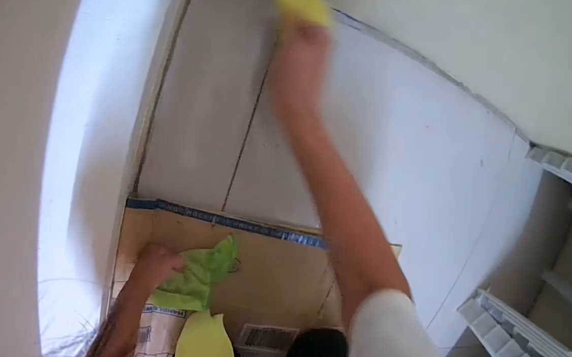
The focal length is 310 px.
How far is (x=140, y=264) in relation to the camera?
0.457 m

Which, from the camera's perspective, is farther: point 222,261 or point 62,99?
point 222,261

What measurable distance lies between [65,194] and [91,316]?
0.712 feet

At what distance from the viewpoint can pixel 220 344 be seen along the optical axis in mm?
450

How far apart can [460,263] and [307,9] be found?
0.647m

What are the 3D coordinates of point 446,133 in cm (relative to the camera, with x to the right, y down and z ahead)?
(32.6, -8.7, 56.2)

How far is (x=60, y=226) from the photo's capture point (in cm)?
35.4

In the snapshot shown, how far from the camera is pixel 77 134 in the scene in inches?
13.11

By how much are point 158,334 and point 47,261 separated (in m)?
0.275

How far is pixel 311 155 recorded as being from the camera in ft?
1.109

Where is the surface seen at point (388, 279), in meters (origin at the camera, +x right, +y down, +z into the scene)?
(0.118, 0.109, 0.323)

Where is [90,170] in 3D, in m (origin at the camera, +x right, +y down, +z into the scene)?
(-0.251, -0.011, 0.349)

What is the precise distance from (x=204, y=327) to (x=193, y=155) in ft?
2.207

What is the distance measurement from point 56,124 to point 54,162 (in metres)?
0.053

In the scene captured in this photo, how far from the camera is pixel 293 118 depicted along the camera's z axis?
0.348m

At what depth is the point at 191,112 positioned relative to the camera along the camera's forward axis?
3.388 feet

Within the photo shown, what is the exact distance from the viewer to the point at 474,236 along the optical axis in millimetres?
649

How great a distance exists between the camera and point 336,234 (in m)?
0.324

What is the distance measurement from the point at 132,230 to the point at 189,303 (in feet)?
0.500
